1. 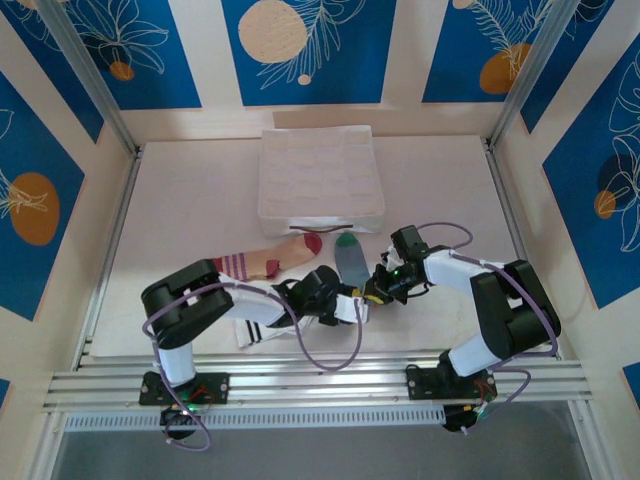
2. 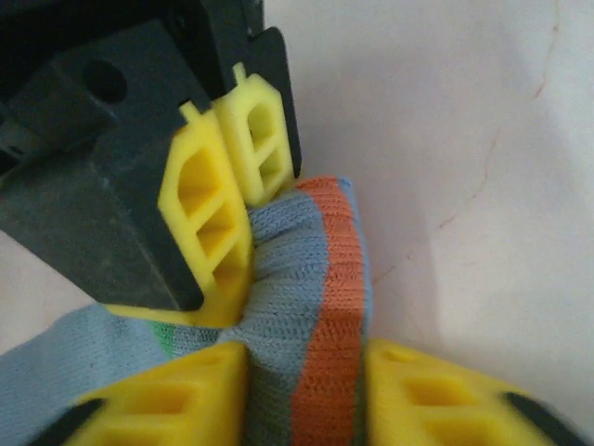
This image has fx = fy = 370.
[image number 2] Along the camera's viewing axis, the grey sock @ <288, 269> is 9cm out.
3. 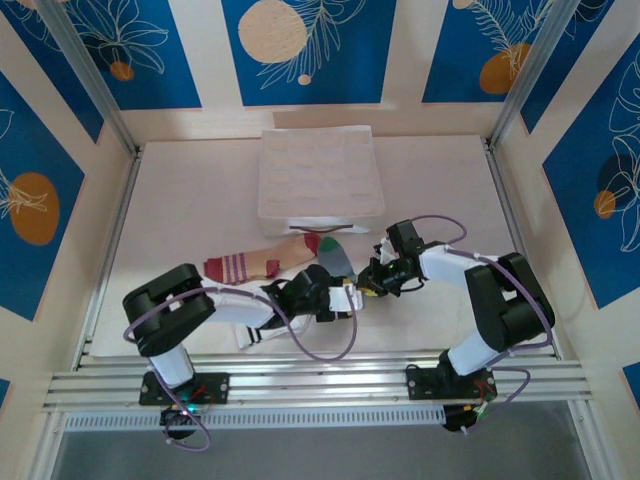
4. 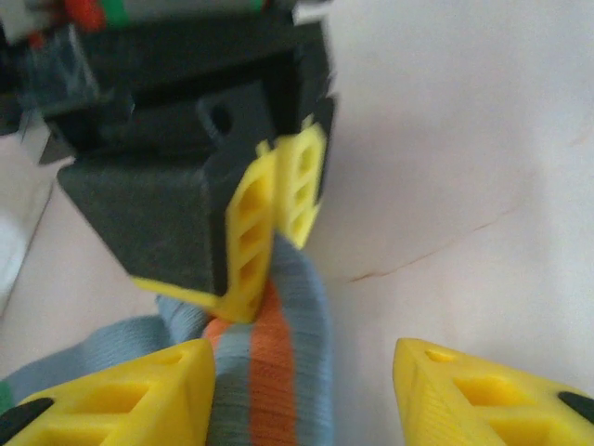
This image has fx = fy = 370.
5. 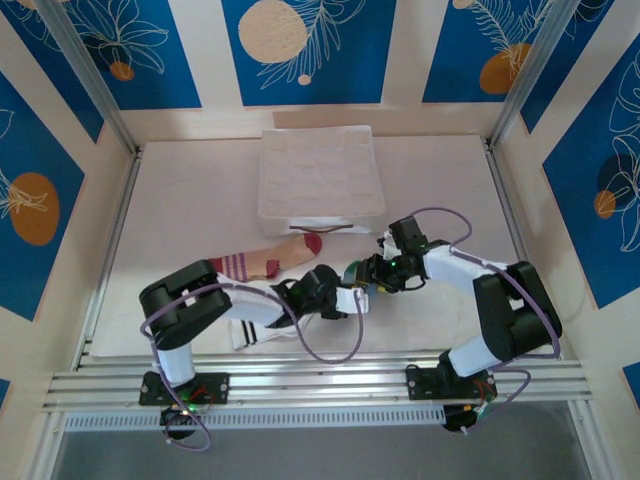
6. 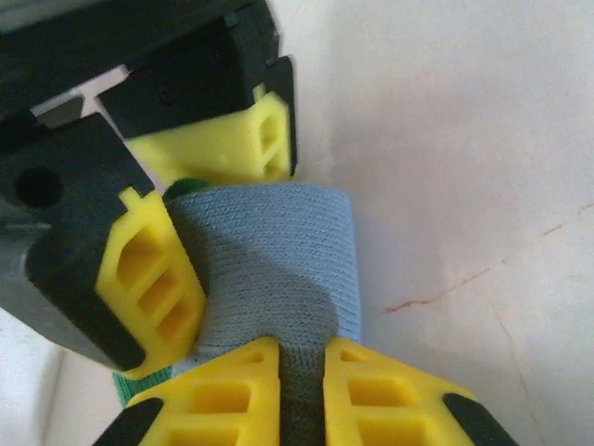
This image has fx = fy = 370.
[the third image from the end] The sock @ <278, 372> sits 10cm from the camera.
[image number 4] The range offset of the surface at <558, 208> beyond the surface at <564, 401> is 6cm.
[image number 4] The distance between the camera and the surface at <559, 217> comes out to 12cm.
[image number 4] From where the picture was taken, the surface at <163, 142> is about 8cm away.
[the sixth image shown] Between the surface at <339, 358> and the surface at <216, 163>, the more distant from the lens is the surface at <216, 163>.
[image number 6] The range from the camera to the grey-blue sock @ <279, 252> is 9cm.
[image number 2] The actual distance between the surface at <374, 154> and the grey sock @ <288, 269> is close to 5cm.
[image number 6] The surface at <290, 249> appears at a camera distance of 9cm.
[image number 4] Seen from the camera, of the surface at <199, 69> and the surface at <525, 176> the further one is the surface at <525, 176>.
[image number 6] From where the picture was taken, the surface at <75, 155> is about 6cm away.
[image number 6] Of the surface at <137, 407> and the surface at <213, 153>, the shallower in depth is the surface at <137, 407>.
